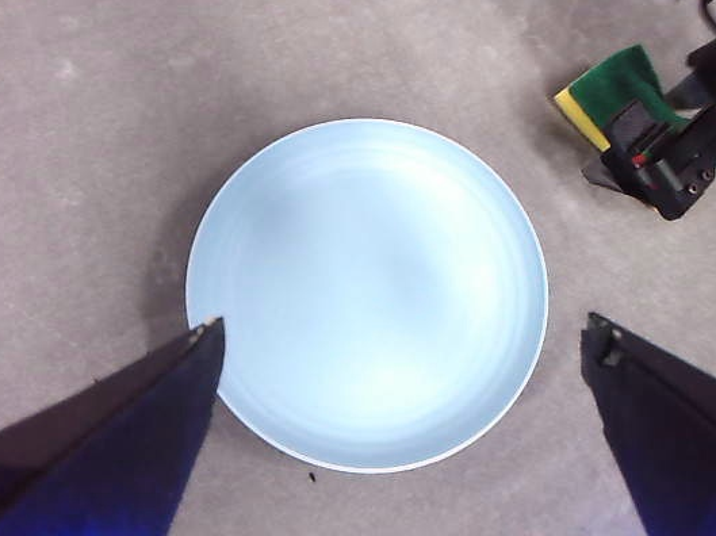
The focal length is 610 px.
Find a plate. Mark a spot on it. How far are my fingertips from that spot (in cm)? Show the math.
Where the fingertips would meet: pixel (403, 336), depth ≈ 13.3 cm
Plate: pixel (404, 322), depth ≈ 36.0 cm
Forward = object depth − fingertip depth = 36.0 − 13.3 = 22.7 cm
Right of the fingertips ≈ 0.0 cm
Down from the fingertips ≈ 3.8 cm
Straight-line distance = √(forward² + right² + down²) = √(22.7² + 0.0² + 3.8²) = 23.0 cm
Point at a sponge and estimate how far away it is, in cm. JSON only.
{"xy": [620, 90], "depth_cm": 40.5}
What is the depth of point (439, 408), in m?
0.342
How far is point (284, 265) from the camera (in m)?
0.363
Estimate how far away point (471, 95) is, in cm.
43.3
